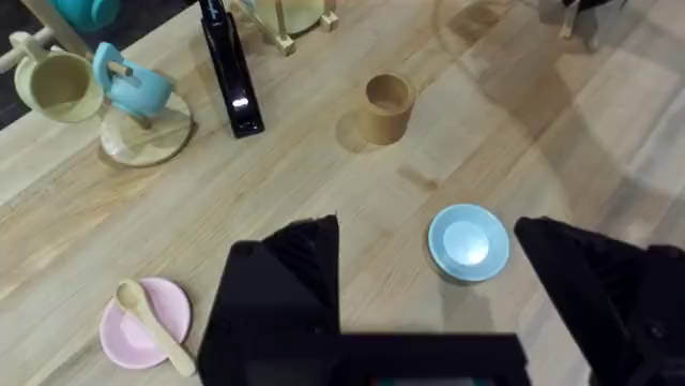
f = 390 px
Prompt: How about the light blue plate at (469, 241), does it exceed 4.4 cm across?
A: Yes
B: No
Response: A

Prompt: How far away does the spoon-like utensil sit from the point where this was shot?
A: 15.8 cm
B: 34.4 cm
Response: B

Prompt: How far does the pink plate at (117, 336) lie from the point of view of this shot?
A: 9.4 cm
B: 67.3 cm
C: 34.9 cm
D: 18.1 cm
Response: C

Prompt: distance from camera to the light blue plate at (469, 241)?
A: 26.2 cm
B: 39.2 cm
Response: B

